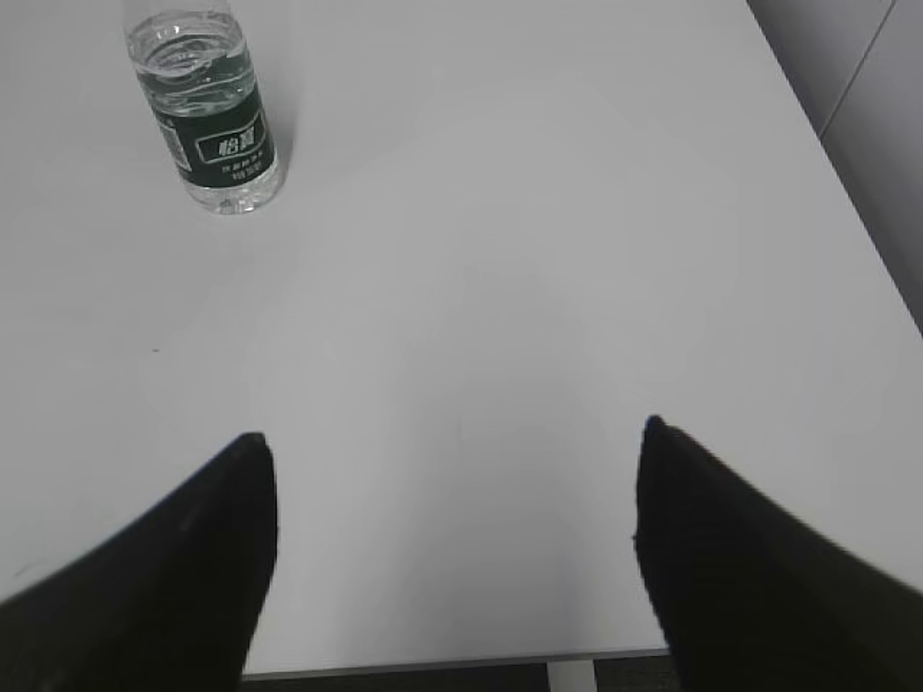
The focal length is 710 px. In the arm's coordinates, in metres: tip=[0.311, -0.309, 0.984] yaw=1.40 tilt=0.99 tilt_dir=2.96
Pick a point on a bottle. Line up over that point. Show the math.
Bottle: pixel (208, 107)
Where the gripper would land: (443, 653)
Error right in the image: about -0.124 m
Error up in the image: about 0.258 m
Image right, in the arm's axes = (cos(yaw), sin(yaw)) = (cos(1.40), sin(1.40)) = (0.170, 0.985)
Image up, in the arm's axes = (-sin(yaw), cos(yaw)) = (-0.985, 0.170)
Move = error right * image right + error up * image up = -0.124 * (0.170, 0.985) + 0.258 * (-0.985, 0.170) = (-0.275, -0.078) m
Target = tip + move = (0.311, -0.309) + (-0.275, -0.078) = (0.036, -0.387) m
Length of the move = sqrt((-0.275)^2 + (-0.078)^2) = 0.286 m
Already lined up (within 0.02 m)? 0.286 >= 0.02, so no
